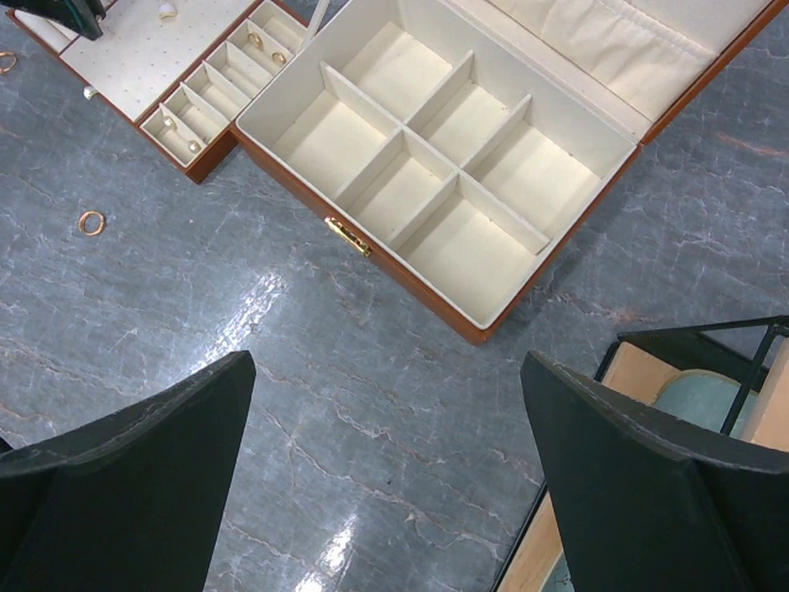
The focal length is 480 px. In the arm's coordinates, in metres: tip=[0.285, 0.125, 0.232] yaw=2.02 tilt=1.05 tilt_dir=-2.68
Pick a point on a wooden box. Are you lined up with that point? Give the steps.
Wooden box: at (453, 132)
Going straight down, the gripper lands at: (396, 378)
Offset right in the picture ≈ 0.047 m
Offset up in the picture ≈ 0.193 m
Picture right, in the arm's axes = (cos(yaw), sin(yaw)) = (cos(2.02), sin(2.02)) = (-0.434, 0.901)
Picture up, in the arm's axes = (-sin(yaw), cos(yaw)) = (-0.901, -0.434)
Move = offset right × picture right + offset up × picture up = 0.047 × (-0.434, 0.901) + 0.193 × (-0.901, -0.434) = (-0.194, -0.041) m
New position = tip + move = (0.285, 0.125) + (-0.194, -0.041) = (0.091, 0.084) m
Length of the move = √((-0.194)² + (-0.041)²) = 0.198 m
Lined up (within 0.02 m)? 0.198 ≥ 0.02, so no
